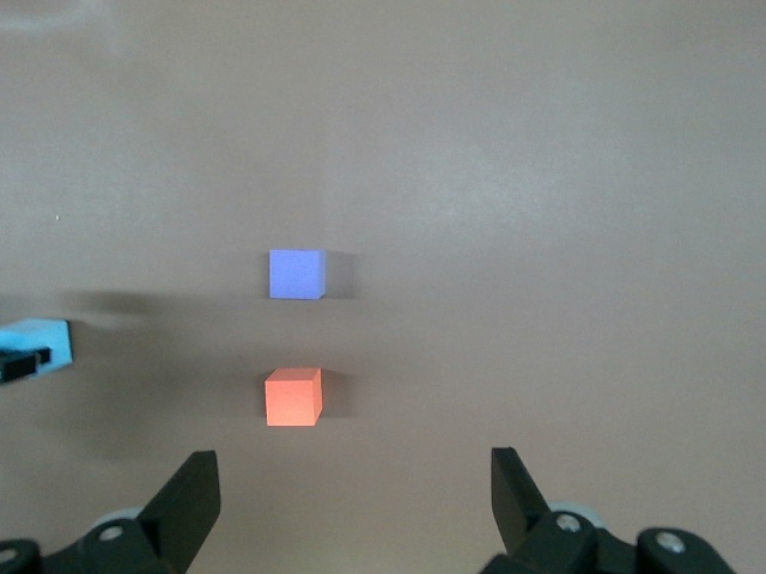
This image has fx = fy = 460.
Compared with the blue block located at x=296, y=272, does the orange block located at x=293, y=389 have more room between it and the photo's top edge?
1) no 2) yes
2
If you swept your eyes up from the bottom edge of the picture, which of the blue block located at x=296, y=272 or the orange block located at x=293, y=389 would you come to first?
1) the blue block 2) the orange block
2
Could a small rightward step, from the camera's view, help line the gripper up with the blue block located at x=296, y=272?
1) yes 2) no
2
